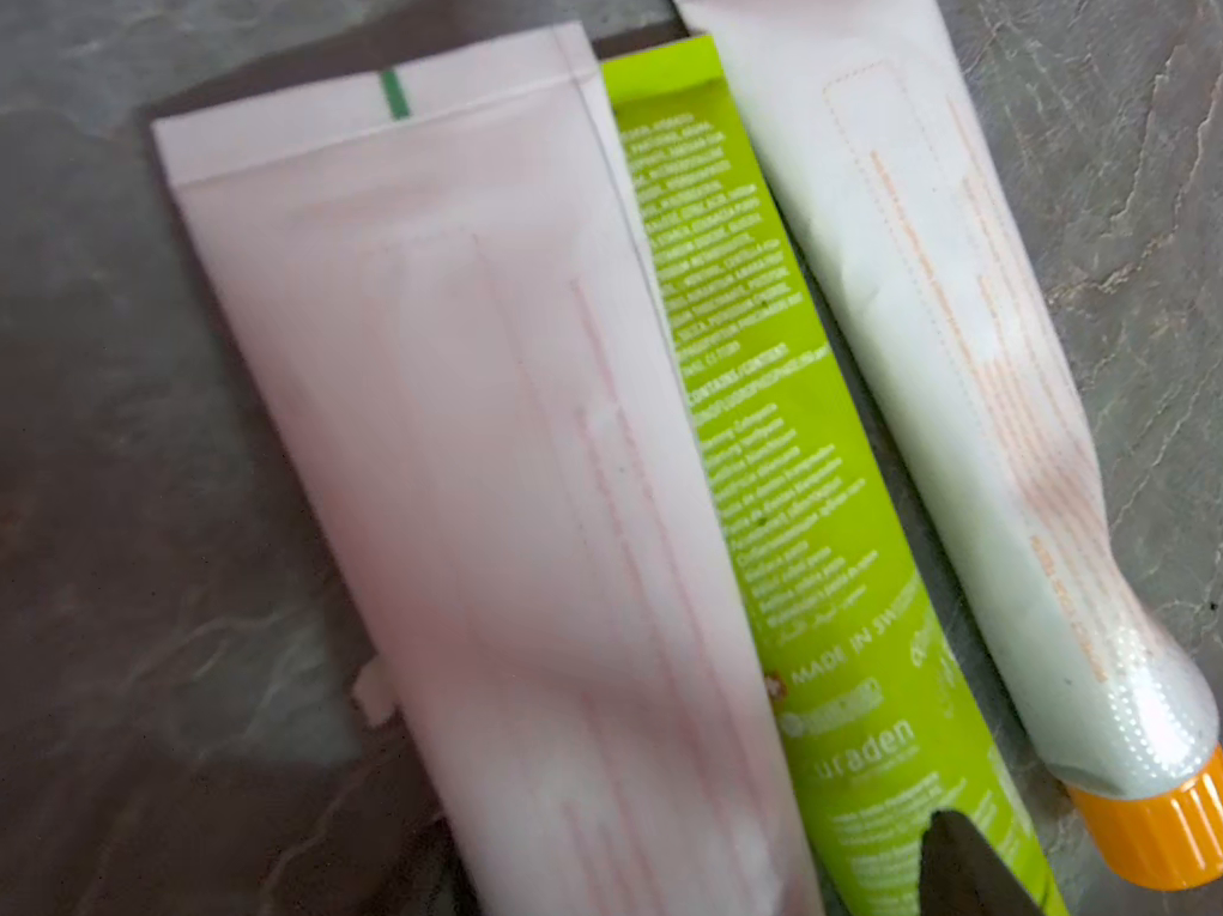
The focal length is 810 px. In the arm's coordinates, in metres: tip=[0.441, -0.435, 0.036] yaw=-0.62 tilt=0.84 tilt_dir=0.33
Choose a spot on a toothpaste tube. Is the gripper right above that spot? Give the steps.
Toothpaste tube: pixel (530, 497)
Where the gripper would land: (700, 855)
Offset right in the picture ~ -0.024 m
Offset up in the picture ~ 0.038 m
Picture right, in the arm's axes = (cos(yaw), sin(yaw)) = (cos(-0.62), sin(-0.62)) = (0.814, -0.581)
Picture up, in the arm's axes = (-sin(yaw), cos(yaw)) = (0.581, 0.814)
Move = offset right * picture right + offset up * picture up = -0.024 * (0.814, -0.581) + 0.038 * (0.581, 0.814) = (0.003, 0.045) m
Goal = tip + move = (0.441, -0.435) + (0.003, 0.045) = (0.444, -0.390) m
Length of the move = sqrt(0.003**2 + 0.045**2) = 0.045 m
Lined up (within 0.02 m)? 0.045 >= 0.02, so no
